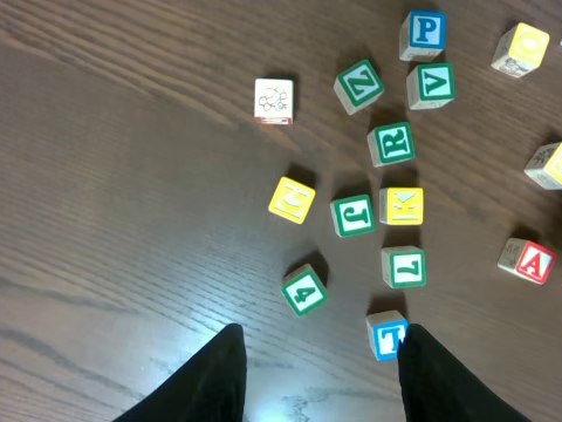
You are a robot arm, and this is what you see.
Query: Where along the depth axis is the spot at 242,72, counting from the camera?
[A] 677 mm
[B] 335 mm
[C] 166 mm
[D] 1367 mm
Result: B
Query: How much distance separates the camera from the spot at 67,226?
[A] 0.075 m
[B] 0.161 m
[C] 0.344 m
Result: C
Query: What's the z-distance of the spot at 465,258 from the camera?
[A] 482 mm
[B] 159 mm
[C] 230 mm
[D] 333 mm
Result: D
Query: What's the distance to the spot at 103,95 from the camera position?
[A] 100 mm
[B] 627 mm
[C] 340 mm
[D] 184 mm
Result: C
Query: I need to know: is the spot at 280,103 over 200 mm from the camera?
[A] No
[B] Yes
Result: B
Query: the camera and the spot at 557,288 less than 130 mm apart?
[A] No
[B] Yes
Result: A
